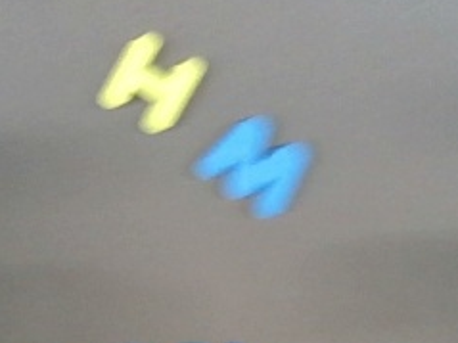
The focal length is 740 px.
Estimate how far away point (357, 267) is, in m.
0.318
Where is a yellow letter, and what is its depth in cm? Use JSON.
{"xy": [131, 79], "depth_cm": 30.0}
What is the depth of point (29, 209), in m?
0.316
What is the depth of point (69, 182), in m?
0.314
